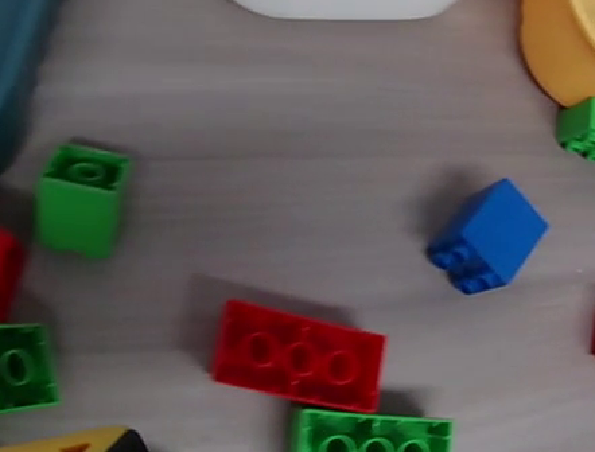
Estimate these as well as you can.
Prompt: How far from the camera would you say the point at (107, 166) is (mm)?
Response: About 222 mm.

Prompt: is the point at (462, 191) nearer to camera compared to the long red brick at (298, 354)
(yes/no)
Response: No.

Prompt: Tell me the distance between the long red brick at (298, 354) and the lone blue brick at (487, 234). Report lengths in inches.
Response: About 3.8 in.

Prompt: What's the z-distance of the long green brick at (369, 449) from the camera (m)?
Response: About 0.216 m.

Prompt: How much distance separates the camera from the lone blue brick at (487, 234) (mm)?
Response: About 235 mm.

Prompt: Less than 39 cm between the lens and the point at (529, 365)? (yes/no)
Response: Yes.

